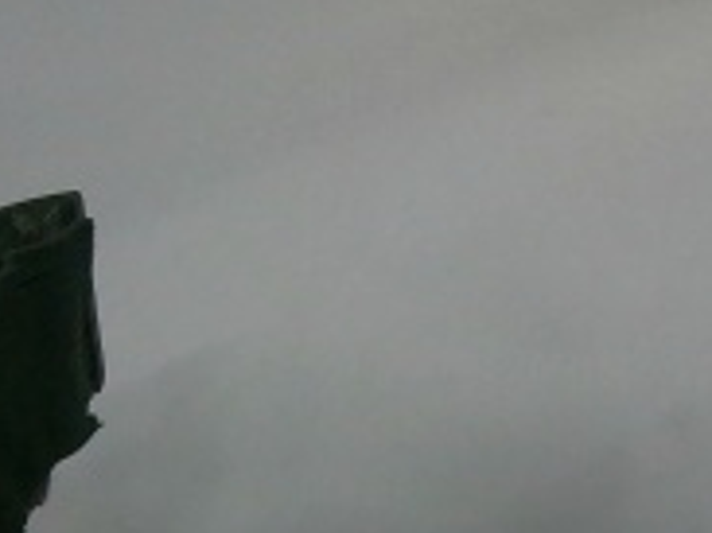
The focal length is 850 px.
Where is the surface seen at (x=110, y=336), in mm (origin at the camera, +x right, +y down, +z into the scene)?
(-44, 12, 158)

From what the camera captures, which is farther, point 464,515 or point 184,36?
point 184,36

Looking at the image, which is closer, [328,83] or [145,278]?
[145,278]

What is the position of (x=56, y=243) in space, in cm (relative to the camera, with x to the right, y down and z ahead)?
(-2.7, -0.2, 8.1)

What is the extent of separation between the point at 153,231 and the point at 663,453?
0.11 m

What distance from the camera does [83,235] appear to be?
0.09 meters

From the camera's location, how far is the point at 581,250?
0.557ft

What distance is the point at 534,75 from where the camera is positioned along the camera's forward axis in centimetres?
20.9

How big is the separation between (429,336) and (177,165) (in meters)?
0.07

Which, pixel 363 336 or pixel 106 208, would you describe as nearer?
pixel 363 336

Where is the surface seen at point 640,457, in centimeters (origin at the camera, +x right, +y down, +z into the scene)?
(4.7, 3.2, 14.0)

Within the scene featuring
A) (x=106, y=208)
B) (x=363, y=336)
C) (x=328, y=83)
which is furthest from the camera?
(x=328, y=83)

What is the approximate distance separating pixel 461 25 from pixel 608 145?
0.192ft

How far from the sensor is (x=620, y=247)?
0.558ft

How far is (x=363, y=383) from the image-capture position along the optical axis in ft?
0.49

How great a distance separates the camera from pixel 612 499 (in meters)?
0.14

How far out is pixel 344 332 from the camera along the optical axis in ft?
0.52

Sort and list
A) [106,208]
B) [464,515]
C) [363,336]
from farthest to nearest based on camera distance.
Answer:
[106,208]
[363,336]
[464,515]

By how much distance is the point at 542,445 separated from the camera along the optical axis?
0.465 feet

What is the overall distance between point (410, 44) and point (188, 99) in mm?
59

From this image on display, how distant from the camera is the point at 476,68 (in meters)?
0.21

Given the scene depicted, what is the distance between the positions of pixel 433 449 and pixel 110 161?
9.8 cm

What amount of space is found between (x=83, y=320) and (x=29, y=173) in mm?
114
